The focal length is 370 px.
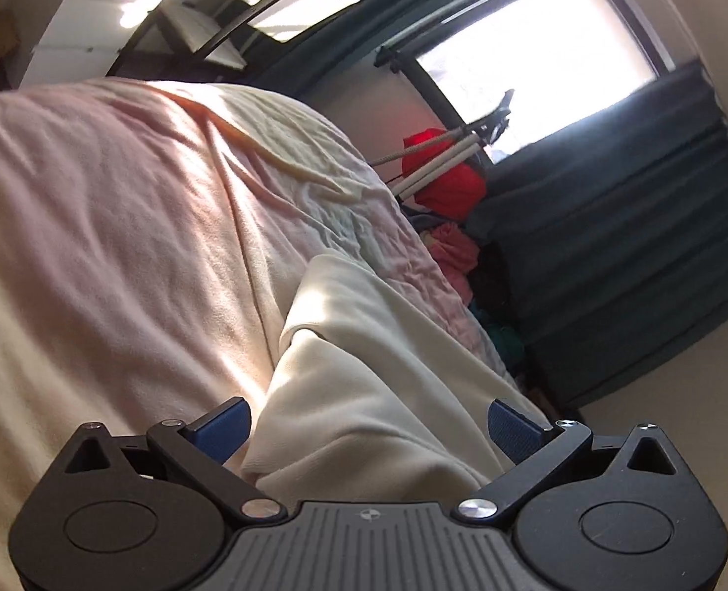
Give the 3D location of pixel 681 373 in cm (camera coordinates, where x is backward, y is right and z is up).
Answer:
(-160.1, 194.9, -45.0)

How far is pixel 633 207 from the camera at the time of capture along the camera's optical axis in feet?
5.003

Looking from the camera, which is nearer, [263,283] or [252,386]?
[252,386]

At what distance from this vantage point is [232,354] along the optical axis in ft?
0.745

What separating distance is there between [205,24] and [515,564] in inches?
67.91

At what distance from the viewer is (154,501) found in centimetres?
5.5

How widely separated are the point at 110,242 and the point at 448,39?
1.987 meters

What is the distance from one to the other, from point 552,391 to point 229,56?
2471mm

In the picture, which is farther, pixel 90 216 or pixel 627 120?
pixel 627 120

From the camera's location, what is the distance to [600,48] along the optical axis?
1.360m

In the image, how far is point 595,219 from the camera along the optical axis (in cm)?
161.0

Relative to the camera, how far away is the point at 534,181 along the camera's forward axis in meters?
1.600

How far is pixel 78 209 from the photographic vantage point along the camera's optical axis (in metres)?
0.168

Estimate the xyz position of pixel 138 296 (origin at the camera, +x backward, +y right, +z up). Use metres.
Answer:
(-0.186, -0.131, 0.001)

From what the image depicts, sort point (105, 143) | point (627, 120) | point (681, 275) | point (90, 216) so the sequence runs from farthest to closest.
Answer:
point (681, 275)
point (627, 120)
point (105, 143)
point (90, 216)

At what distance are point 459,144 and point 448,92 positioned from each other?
0.726 m

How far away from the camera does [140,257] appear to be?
19.8 centimetres

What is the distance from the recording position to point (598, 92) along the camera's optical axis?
4.781ft

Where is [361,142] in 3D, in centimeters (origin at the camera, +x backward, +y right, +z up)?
(-174.9, -1.6, 76.9)

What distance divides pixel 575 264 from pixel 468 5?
1493 mm

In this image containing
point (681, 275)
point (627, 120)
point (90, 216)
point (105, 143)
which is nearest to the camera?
point (90, 216)

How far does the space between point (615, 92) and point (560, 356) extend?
157.4cm
